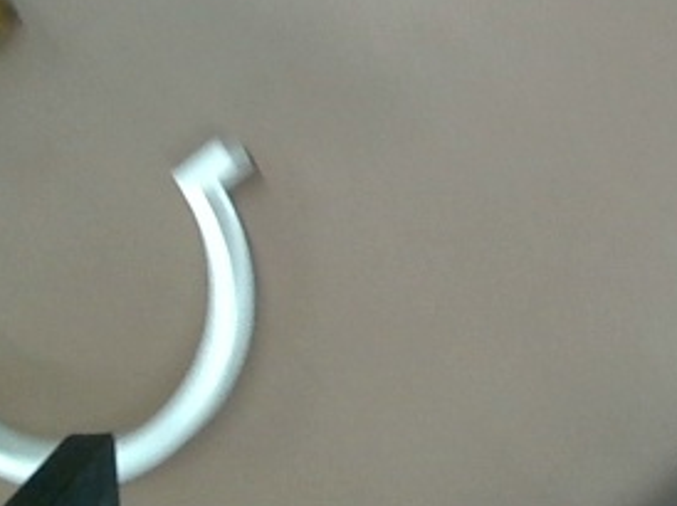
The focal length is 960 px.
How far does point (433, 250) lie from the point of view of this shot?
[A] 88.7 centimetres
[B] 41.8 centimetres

B

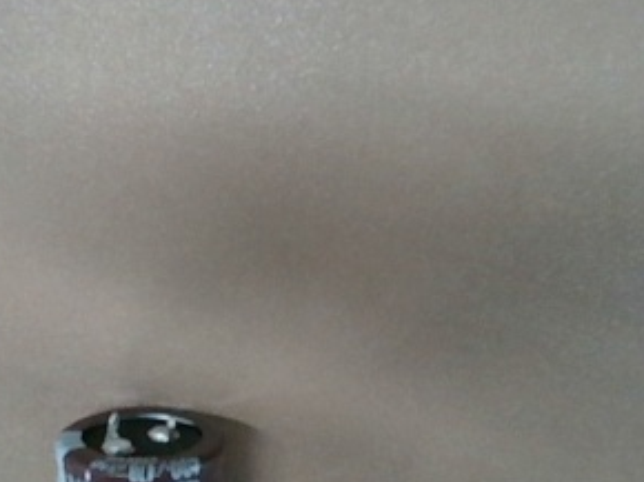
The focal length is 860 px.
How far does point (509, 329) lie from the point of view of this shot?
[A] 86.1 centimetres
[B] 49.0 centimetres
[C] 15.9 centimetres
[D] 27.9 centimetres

C

